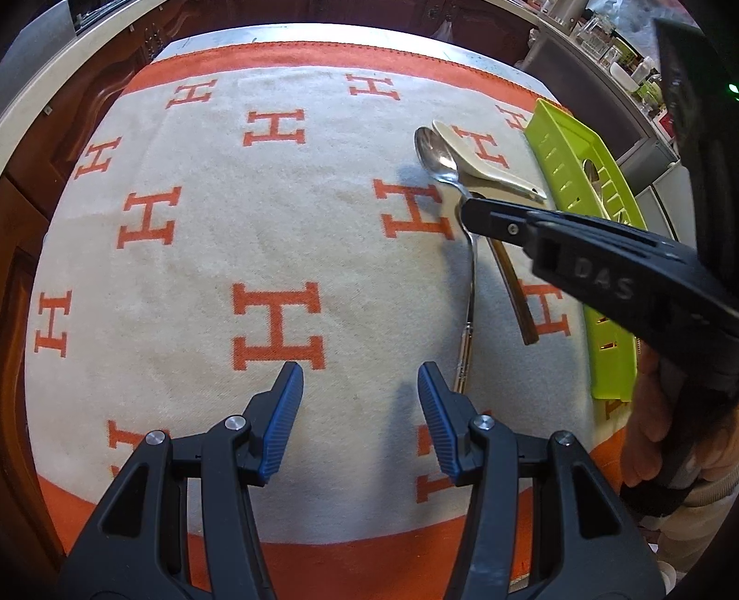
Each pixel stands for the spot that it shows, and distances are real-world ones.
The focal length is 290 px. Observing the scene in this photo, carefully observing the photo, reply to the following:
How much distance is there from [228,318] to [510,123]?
32.4 cm

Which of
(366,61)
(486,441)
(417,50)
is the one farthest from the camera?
(417,50)

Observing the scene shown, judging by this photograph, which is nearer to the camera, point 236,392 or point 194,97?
point 236,392

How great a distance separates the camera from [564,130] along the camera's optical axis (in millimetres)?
232

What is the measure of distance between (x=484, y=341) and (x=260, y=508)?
152mm

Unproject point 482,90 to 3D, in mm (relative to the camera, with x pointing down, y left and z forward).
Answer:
(-252, -140, 258)

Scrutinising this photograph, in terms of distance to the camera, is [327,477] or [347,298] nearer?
[327,477]

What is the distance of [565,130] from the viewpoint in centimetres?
23.2

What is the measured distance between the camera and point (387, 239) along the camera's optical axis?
0.535 feet

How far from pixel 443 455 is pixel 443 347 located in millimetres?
76

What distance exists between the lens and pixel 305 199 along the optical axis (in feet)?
0.527

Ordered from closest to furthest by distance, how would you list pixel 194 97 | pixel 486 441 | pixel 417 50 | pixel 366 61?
pixel 486 441 → pixel 194 97 → pixel 366 61 → pixel 417 50

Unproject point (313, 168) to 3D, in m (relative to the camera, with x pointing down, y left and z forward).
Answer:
(-0.085, 0.036, 0.169)

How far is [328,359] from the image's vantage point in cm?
13.7

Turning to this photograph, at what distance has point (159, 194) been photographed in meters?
0.142

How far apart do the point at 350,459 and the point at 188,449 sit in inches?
3.14

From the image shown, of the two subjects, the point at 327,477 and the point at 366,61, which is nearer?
the point at 327,477

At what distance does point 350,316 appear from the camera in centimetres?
14.5

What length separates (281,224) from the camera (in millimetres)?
153

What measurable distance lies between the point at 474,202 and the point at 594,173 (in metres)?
0.215

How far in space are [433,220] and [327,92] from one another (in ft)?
0.501

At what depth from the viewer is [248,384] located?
12.5 cm

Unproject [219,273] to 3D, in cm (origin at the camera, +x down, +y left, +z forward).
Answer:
(-1.4, 8.0, 13.7)
